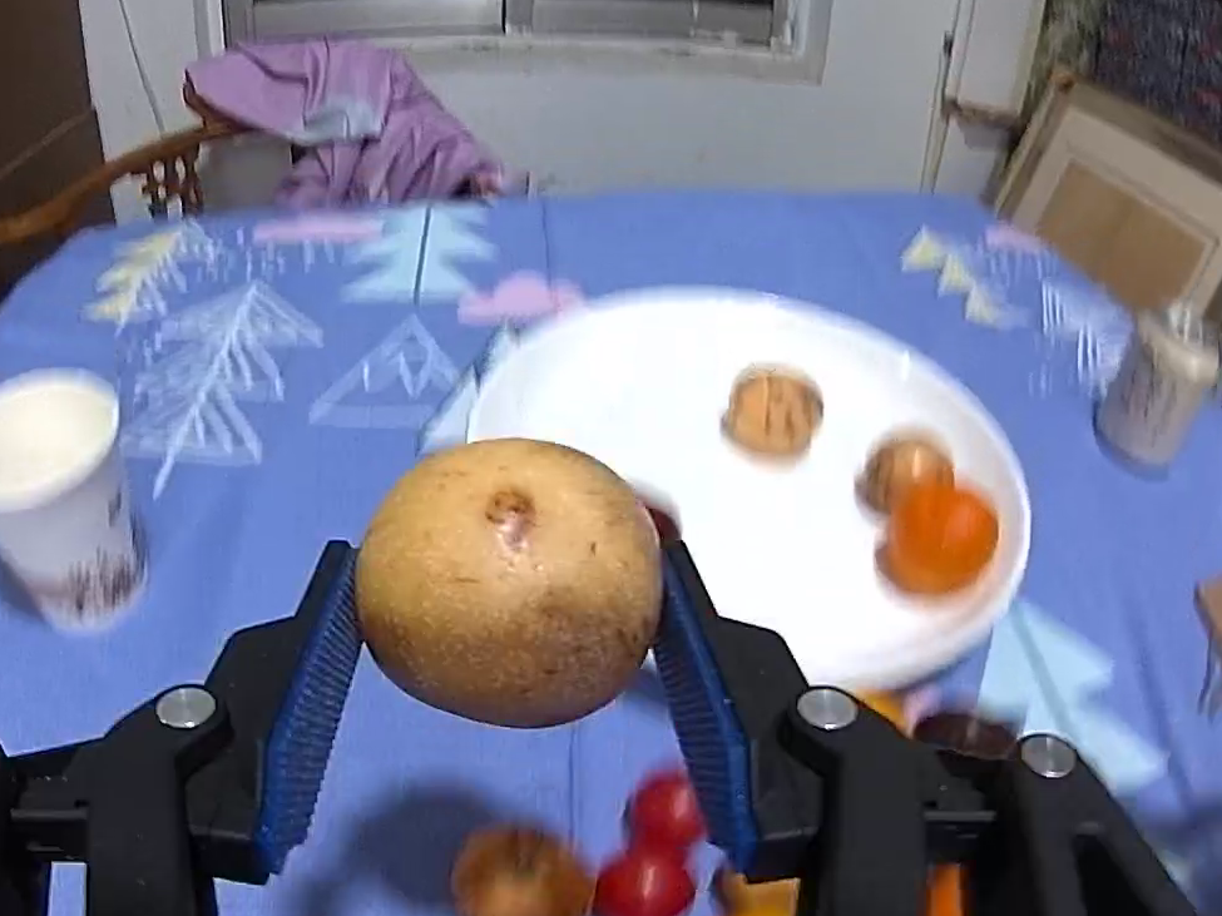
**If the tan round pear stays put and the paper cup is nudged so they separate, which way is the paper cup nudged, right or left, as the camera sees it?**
left

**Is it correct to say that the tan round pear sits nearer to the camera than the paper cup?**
yes

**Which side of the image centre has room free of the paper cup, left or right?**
right

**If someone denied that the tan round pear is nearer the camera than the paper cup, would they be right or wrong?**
wrong

